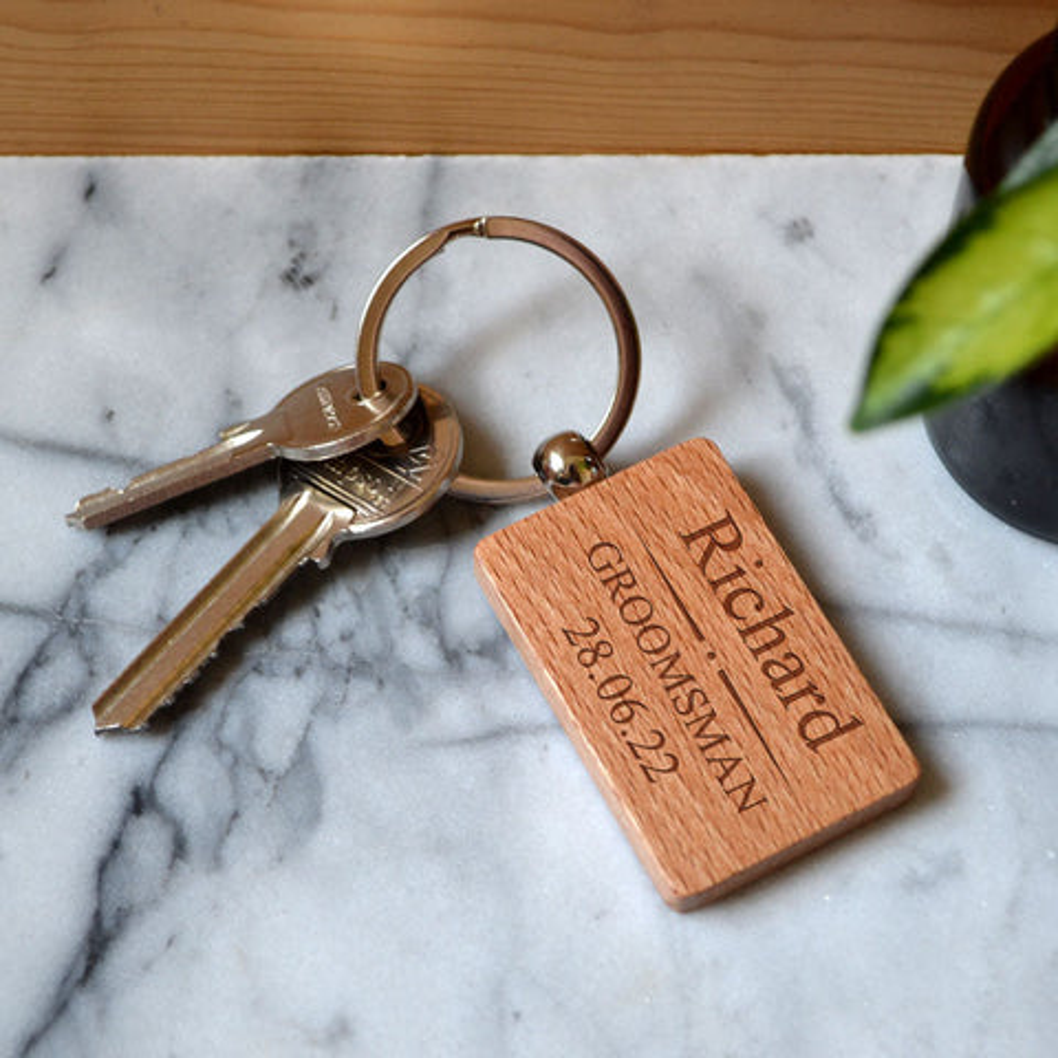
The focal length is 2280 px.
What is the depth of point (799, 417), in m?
0.28
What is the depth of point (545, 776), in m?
0.26
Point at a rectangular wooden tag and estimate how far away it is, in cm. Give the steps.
Position in the image: (695, 673)
Endpoints: (571, 497), (814, 845)
Span in pixels = √((814 − 571)² + (845 − 497)²) = 424 px
True span ≈ 4.7 cm
Distance = focal length × true span / span in pixels = 2280 × 4.7 / 424 = 25.3 cm
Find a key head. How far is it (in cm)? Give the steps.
Position in the image: (389, 472)
Endpoints: (285, 494), (461, 433)
Span in pixels = √((461 − 285)² + (494 − 433)²) = 186 px
True span ≈ 2.2 cm
Distance = focal length × true span / span in pixels = 2280 × 2.2 / 186 = 27.0 cm
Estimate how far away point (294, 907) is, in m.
0.25
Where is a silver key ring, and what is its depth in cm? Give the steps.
Position in the image: (556, 247)
Endpoints: (397, 258), (629, 413)
Span in pixels = √((629 − 397)² + (413 − 258)²) = 279 px
True span ≈ 3.2 cm
Distance = focal length × true span / span in pixels = 2280 × 3.2 / 279 = 26.2 cm
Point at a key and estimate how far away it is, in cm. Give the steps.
Position in the image: (296, 541)
Endpoints: (98, 717), (450, 413)
Span in pixels = √((450 − 98)² + (717 − 413)²) = 465 px
True span ≈ 5.4 cm
Distance = focal length × true span / span in pixels = 2280 × 5.4 / 465 = 26.5 cm
